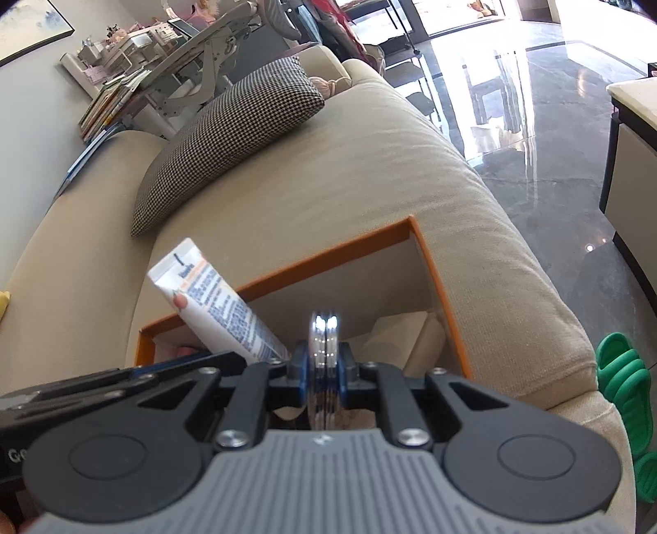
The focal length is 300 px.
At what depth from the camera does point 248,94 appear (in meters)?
0.51

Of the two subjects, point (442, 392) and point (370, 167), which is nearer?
point (442, 392)

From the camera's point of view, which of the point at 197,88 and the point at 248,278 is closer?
the point at 248,278

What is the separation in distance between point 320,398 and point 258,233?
325 mm

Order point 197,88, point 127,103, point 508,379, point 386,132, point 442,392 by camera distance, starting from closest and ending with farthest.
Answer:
point 442,392, point 508,379, point 386,132, point 127,103, point 197,88

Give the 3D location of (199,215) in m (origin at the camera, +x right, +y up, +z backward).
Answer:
(-0.238, 0.120, -0.550)

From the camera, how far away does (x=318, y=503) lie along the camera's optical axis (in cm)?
4.0

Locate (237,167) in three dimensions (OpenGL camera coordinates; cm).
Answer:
(-17.3, 22.1, -57.6)

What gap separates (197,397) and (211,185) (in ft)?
1.99

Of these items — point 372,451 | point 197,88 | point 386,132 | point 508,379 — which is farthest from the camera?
point 197,88

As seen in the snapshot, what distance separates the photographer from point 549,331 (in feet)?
0.67

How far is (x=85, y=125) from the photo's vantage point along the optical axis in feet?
2.56

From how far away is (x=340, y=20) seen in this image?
3.088 ft

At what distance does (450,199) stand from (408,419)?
29.9 centimetres

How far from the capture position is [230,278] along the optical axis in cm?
38.7

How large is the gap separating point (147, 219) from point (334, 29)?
1.04 metres

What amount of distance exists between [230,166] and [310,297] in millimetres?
483

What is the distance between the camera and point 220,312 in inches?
5.86

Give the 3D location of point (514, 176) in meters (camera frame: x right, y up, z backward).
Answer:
(0.581, 0.309, -0.768)

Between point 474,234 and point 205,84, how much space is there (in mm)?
1139

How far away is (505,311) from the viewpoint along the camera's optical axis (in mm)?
224

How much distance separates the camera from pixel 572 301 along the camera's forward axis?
0.51 metres

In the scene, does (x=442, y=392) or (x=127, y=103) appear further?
(x=127, y=103)
